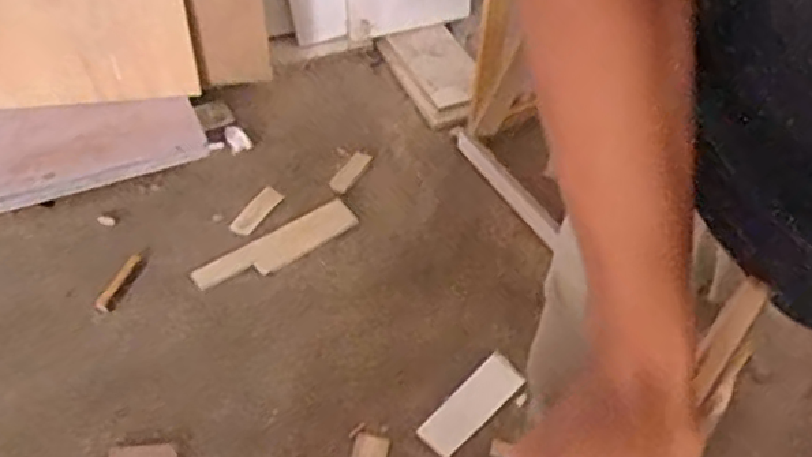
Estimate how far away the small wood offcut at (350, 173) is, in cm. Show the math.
Endpoints: (367, 153), (333, 192)
True span ≈ 10.9 cm
Apparent span = sqrt((367 - 333)^2 + (192 - 153)^2) = 52 px
Focal length ≈ 780 px
Distance from the camera = focal length * true span / apparent span = 780 * 10.9 / 52 = 163.5 cm
